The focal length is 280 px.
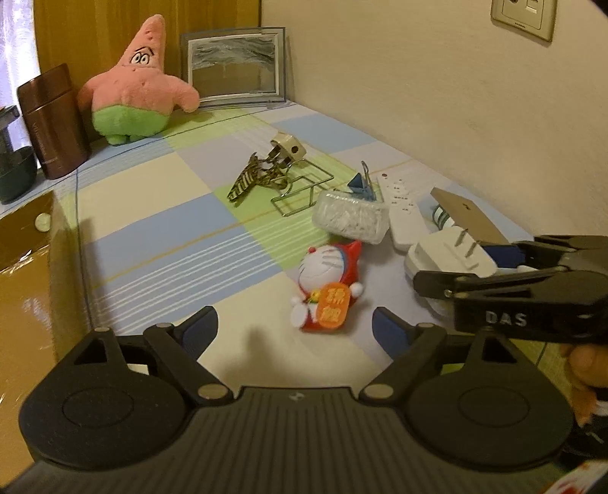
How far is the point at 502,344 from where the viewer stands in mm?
73

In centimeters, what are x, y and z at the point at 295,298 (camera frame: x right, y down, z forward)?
(0.0, 4.0, 19.4)

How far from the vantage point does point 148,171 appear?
35.6 centimetres

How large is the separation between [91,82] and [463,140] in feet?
2.031

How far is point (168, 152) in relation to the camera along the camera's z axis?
397mm

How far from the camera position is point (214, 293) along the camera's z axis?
220 millimetres

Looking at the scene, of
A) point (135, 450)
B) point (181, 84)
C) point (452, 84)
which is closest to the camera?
point (135, 450)

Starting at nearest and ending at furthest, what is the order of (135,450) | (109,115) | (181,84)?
(135,450) < (109,115) < (181,84)

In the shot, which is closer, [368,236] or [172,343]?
[172,343]

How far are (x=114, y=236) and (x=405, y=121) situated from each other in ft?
1.408

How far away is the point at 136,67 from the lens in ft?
1.175

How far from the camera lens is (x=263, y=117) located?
0.496 metres

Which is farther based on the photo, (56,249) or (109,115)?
(109,115)

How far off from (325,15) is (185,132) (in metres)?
0.335

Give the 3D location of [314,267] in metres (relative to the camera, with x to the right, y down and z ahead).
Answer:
(0.012, 0.018, 0.192)

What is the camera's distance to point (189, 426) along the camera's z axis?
4.6 cm

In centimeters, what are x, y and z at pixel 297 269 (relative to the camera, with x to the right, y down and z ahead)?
(0.1, 2.5, 24.2)

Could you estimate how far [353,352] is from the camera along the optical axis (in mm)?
187

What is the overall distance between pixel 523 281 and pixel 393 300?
0.390ft

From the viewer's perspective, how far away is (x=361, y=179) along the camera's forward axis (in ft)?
0.922

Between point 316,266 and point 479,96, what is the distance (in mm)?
314

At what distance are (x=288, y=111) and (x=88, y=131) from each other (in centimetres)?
40.2

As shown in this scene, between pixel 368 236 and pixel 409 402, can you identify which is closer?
pixel 409 402
